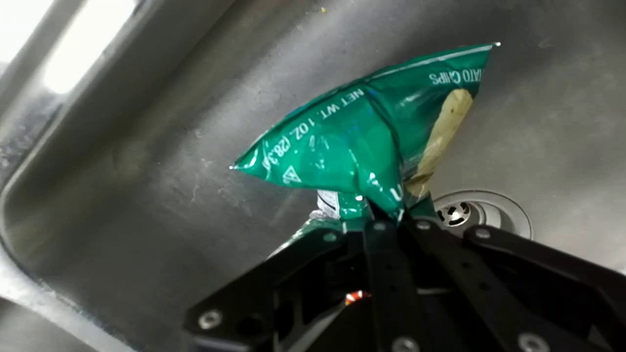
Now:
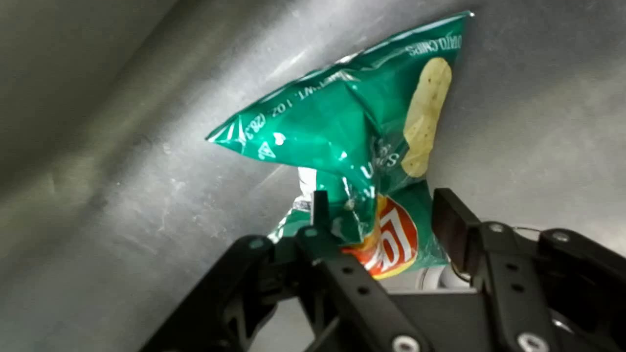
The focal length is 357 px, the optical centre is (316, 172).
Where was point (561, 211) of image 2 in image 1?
[508, 175]
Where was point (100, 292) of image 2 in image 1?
[149, 248]
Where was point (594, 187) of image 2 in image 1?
[532, 155]
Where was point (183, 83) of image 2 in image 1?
[213, 82]
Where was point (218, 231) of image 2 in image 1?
[239, 201]
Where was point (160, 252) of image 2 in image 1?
[192, 219]
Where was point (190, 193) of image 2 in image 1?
[216, 170]
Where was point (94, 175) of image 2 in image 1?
[141, 156]
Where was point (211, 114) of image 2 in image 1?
[234, 105]
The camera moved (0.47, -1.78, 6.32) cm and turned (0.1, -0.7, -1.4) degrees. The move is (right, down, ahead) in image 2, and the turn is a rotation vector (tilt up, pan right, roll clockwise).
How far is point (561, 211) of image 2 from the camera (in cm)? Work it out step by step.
In image 1: (508, 175)
Lens distortion: small
Corrected for the turn = (508, 175) rotated by (-0.1, 0.7, 1.4) degrees = (514, 180)
Shift in x = 514 - 561 = -47 px
Pixels from centre = 514 - 316 = 198 px
Depth = (focal length * move right - pixels from centre * move ahead) / shift = (357 * 0.47 - 198 * 6.32) / (-47) = (167.79 - 1251.36) / (-47) = -1083.57 / (-47) = 23.1 cm
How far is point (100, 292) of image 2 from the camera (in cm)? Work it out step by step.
In image 1: (149, 248)
Lens distortion: small
Corrected for the turn = (149, 248) rotated by (-0.1, 0.7, 1.4) degrees = (152, 244)
Shift in x = 152 - 100 = 52 px
Pixels from centre = 152 - 316 = -164 px
Depth = (focal length * move right - pixels from centre * move ahead) / shift = (357 * 0.47 - (-164) * 6.32) / 52 = (167.79 - (-1036.48)) / 52 = 1204.27 / 52 = 23.2 cm
